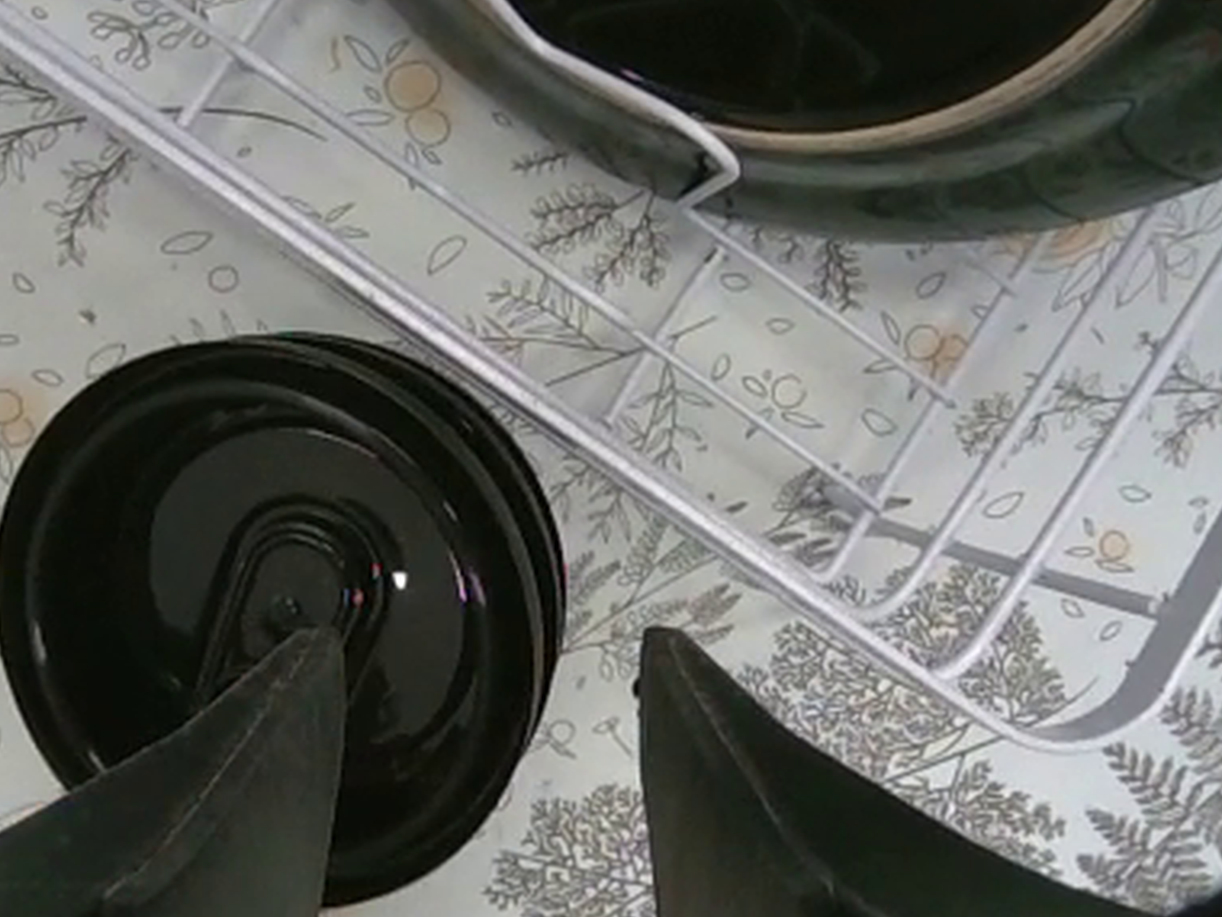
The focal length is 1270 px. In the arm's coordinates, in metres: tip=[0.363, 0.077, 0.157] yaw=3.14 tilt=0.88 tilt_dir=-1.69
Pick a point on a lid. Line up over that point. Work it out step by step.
Lid: pixel (236, 493)
Going straight down, the gripper lands at: (449, 622)
Error right in the picture ≈ -0.034 m
Error up in the picture ≈ 0.020 m
Picture right, in the arm's axes = (cos(yaw), sin(yaw)) = (cos(3.14), sin(3.14)) = (-1.000, 0.002)
Picture up, in the arm's axes = (-sin(yaw), cos(yaw)) = (-0.002, -1.000)
Move = error right * picture right + error up * picture up = -0.034 * (-1.000, 0.002) + 0.020 * (-0.002, -1.000) = (0.034, -0.020) m
Target = tip + move = (0.363, 0.077) + (0.034, -0.020) = (0.397, 0.057) m
Distance to move = sqrt(0.034^2 + (-0.020)^2) = 0.039 m
Lined up already (within 0.02 m)? 0.039 >= 0.02, so no
